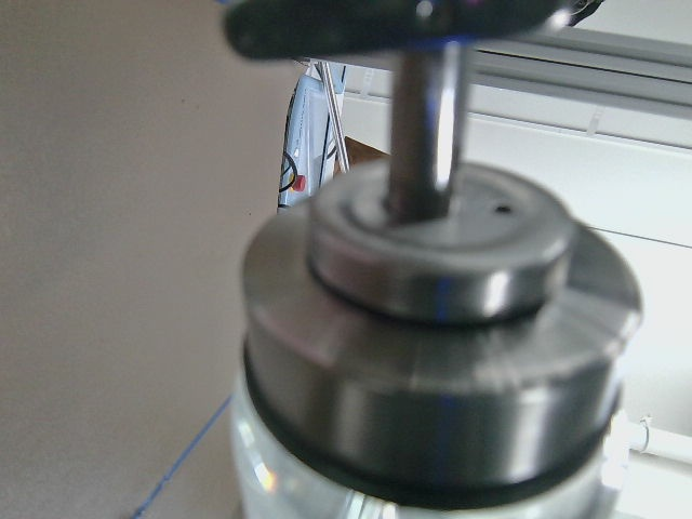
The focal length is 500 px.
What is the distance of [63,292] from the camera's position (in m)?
0.269

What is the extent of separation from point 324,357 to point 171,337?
28.7 cm

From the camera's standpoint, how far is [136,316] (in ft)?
1.129

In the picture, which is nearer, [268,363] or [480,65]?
[268,363]

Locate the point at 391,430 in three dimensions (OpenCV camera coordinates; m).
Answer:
(0.013, 0.051, 0.146)

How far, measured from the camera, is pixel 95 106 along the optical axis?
263mm

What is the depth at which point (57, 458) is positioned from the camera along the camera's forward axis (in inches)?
11.56

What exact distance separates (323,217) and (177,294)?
25.8cm

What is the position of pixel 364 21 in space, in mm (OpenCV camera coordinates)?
(5, -64, 135)

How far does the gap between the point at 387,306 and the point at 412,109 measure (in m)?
0.061

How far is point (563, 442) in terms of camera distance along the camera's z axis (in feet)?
0.567

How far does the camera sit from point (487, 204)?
193 millimetres

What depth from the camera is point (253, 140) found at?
0.475 meters

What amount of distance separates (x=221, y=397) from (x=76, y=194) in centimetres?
33.2

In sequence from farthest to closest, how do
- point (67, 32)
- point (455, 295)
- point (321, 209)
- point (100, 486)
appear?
point (100, 486) > point (67, 32) > point (321, 209) > point (455, 295)

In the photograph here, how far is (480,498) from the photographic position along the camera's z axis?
0.156 meters

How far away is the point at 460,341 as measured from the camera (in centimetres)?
15.5

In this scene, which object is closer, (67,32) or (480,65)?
(67,32)

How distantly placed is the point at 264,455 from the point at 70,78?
0.199 m

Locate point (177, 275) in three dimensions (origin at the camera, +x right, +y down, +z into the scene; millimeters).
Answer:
(-132, 14, 388)

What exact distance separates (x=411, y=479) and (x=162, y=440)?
33.6cm

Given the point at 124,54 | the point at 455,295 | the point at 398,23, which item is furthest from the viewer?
the point at 124,54

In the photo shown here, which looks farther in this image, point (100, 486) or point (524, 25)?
point (100, 486)
